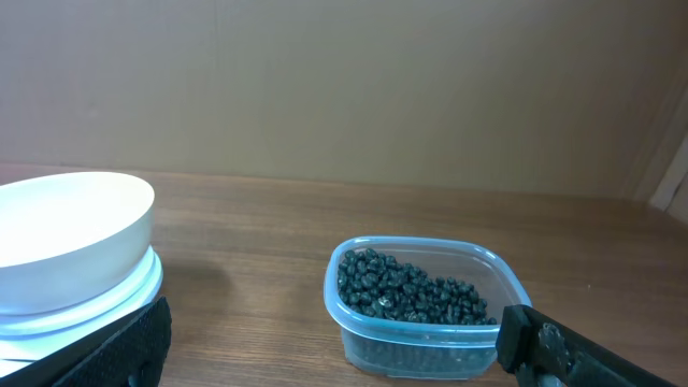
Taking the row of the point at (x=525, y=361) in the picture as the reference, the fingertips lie above it.
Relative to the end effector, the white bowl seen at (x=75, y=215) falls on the left.
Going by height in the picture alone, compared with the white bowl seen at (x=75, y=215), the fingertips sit lower.
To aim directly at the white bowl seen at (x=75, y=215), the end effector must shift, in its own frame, down.
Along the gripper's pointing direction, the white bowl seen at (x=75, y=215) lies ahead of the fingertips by 25.0 centimeters.
